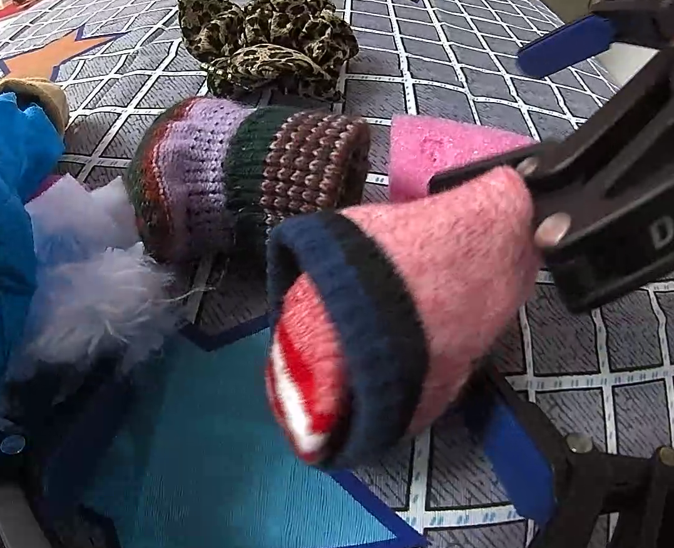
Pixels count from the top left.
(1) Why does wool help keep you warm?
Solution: Its crimped fibres trap pockets of air, which conduct heat poorly.
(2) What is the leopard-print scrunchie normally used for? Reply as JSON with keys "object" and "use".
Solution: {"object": "scrunchie", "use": "tying back hair"}
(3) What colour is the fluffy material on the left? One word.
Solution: White
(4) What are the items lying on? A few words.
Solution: A patterned fabric with stars
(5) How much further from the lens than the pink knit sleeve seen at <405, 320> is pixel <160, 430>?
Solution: Pixel <160, 430> is farther by 3.9 centimetres.
